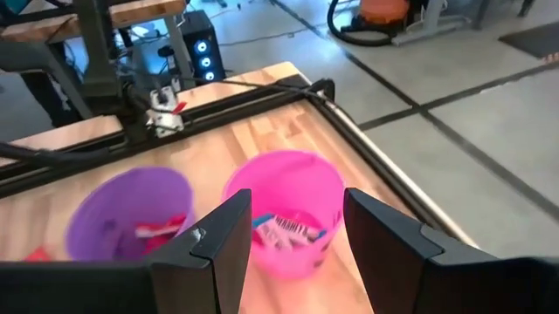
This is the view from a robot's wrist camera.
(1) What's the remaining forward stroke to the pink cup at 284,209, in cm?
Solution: 28.4 centimeters
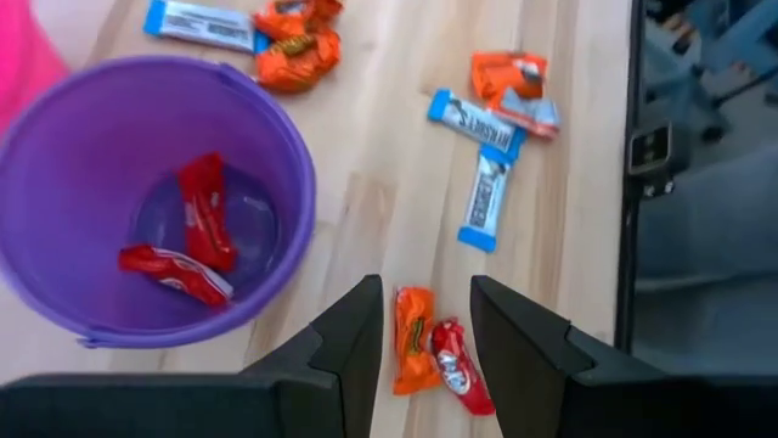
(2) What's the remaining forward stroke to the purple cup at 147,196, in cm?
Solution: 18.4 centimeters
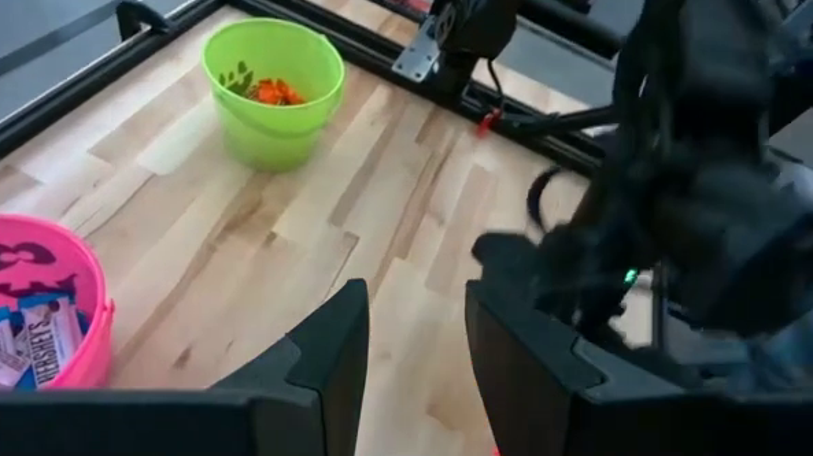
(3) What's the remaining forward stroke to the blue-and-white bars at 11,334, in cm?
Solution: 18.9 centimeters
